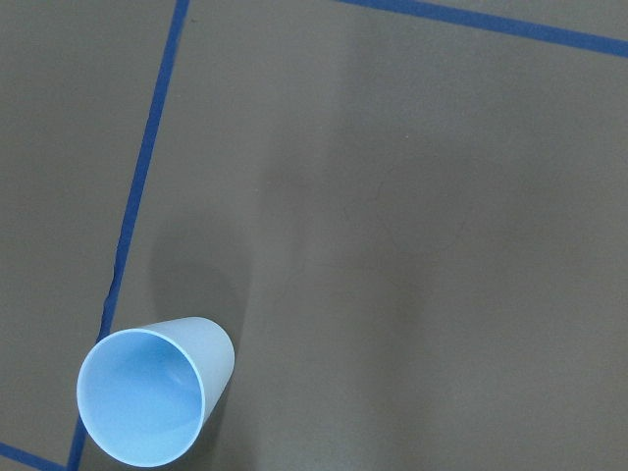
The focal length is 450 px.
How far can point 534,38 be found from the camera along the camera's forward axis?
295mm

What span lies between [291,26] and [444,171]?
14.6 centimetres

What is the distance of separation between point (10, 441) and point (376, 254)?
0.328m

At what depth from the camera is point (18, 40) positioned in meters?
0.349

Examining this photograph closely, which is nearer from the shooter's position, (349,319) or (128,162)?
(349,319)

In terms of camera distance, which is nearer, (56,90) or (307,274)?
(307,274)

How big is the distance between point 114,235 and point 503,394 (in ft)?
0.987

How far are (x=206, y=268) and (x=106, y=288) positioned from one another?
0.082 m

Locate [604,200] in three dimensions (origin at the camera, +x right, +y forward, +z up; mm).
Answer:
(188, 292, 22)

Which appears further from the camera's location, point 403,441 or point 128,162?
point 128,162

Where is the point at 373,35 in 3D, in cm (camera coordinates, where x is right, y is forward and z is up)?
(4.0, 31.0, 13.6)

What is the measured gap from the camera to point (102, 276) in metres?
0.345

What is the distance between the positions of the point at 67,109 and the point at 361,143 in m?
0.226

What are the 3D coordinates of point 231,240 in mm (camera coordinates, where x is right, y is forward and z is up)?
(-60, 329, -5)

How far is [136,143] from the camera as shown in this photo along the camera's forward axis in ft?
1.106

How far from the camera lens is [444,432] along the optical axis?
31.0 cm

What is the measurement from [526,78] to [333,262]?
17.6cm

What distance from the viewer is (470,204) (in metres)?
0.304

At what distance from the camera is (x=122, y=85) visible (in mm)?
338

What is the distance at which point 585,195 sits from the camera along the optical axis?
0.962 feet

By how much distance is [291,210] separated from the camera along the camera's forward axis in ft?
1.056
